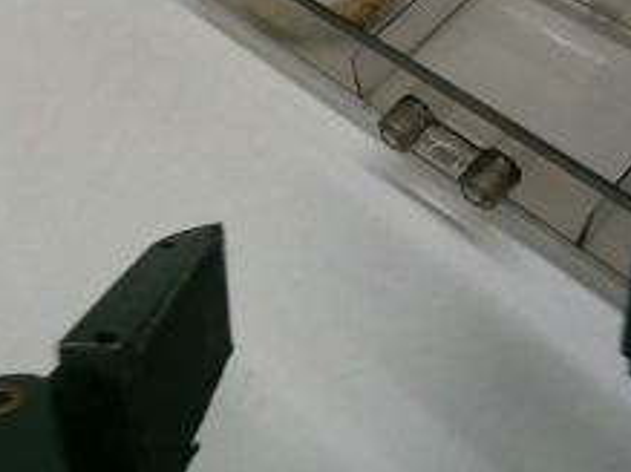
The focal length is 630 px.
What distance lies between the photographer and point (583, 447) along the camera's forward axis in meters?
0.125

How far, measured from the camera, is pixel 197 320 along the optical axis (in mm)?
83

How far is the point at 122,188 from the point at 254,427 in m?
0.077

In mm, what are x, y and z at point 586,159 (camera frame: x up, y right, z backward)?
(19, 69, -153)

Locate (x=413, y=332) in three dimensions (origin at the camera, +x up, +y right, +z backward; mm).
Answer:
(-22, 23, -143)

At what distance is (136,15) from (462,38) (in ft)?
0.347

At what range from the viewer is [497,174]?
5.36 inches

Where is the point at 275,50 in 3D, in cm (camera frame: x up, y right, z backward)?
(5.6, -1.2, -19.0)

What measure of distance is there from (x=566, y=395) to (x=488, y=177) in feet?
0.164

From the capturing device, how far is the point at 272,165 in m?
0.171

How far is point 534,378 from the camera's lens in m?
0.132

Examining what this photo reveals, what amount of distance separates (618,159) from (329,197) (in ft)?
0.244

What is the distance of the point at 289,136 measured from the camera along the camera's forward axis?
0.572 feet

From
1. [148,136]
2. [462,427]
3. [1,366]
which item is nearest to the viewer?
[462,427]

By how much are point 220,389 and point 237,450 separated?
1.4 centimetres

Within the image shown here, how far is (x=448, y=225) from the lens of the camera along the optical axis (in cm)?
15.3

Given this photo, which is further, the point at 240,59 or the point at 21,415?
the point at 240,59

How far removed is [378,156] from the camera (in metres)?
0.166

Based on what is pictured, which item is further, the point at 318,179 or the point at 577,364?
the point at 318,179

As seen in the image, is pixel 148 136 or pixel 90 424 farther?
pixel 148 136

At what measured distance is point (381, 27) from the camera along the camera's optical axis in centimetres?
18.6

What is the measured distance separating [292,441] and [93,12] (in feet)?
0.511

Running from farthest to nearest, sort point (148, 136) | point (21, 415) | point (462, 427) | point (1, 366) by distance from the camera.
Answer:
point (148, 136), point (1, 366), point (462, 427), point (21, 415)
